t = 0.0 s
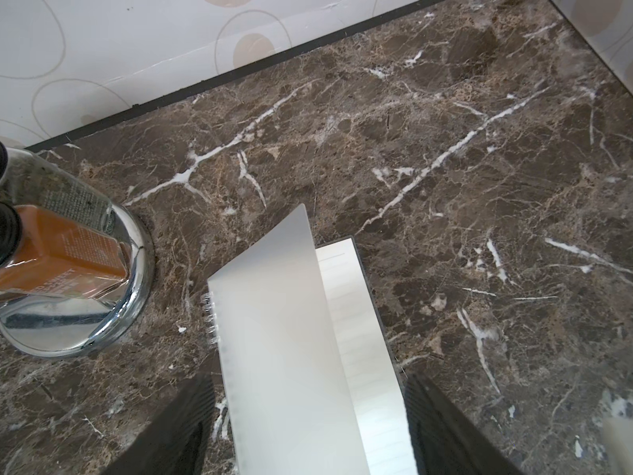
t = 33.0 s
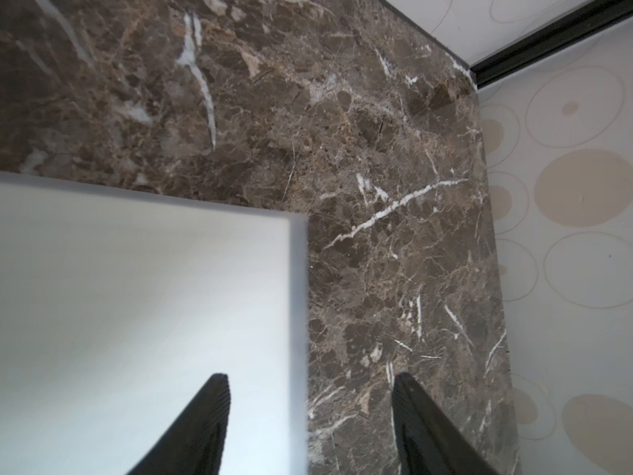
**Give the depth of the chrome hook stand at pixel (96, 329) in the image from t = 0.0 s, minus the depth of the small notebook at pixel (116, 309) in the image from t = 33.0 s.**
118 mm

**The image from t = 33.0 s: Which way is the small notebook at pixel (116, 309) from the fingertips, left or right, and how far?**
left by 86 mm

